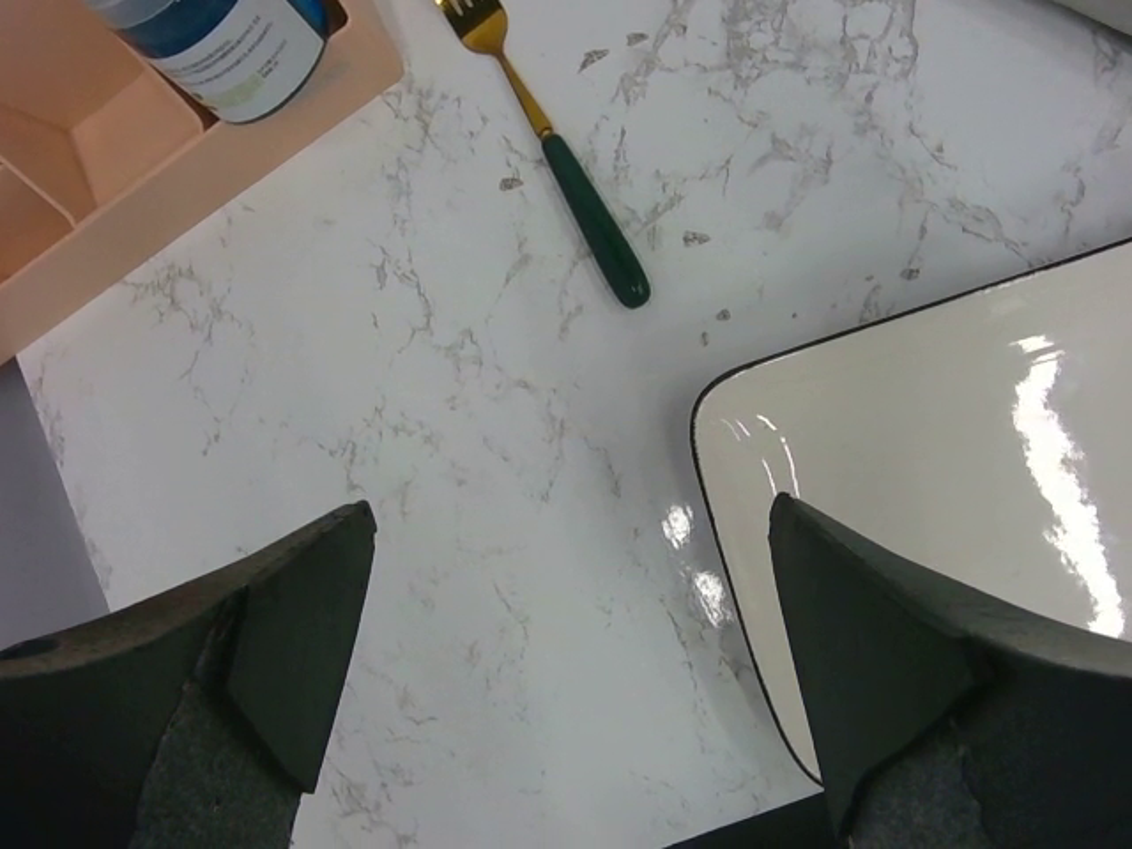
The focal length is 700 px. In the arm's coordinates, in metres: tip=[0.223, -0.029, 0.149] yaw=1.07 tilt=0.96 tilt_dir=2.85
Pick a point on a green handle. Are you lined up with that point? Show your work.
Green handle: pixel (619, 264)
Where the gripper would land if it went straight down: (672, 487)
Offset right in the image ~ -0.017 m
Offset up in the image ~ 0.090 m
Image right, in the arm's axes = (cos(yaw), sin(yaw)) = (cos(1.07), sin(1.07)) = (0.480, 0.877)
Image up, in the arm's axes = (-sin(yaw), cos(yaw)) = (-0.877, 0.480)
Move = offset right * image right + offset up * image up = -0.017 * (0.480, 0.877) + 0.090 * (-0.877, 0.480) = (-0.087, 0.028) m
Target = tip + move = (0.223, -0.029) + (-0.087, 0.028) = (0.136, -0.001) m
Length of the move = sqrt((-0.087)**2 + 0.028**2) = 0.091 m
Lined up (within 0.02 m)? 0.091 >= 0.02, so no
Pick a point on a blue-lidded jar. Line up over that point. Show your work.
Blue-lidded jar: pixel (241, 53)
Where the gripper would land if it went straight down: (672, 487)
Offset right in the image ~ -0.143 m
Offset up in the image ~ 0.161 m
Image right, in the arm's axes = (cos(yaw), sin(yaw)) = (cos(1.07), sin(1.07)) = (0.480, 0.877)
Image up, in the arm's axes = (-sin(yaw), cos(yaw)) = (-0.877, 0.480)
Move = offset right * image right + offset up * image up = -0.143 * (0.480, 0.877) + 0.161 * (-0.877, 0.480) = (-0.210, -0.048) m
Target = tip + move = (0.223, -0.029) + (-0.210, -0.048) = (0.013, -0.077) m
Length of the move = sqrt((-0.210)**2 + (-0.048)**2) = 0.215 m
Lined up before moving (within 0.02 m)? 0.215 >= 0.02, so no
